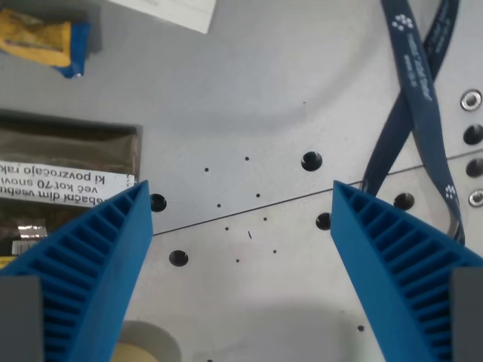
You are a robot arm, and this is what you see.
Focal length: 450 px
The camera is 359 mm above the work surface.
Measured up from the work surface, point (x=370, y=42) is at 0 mm.
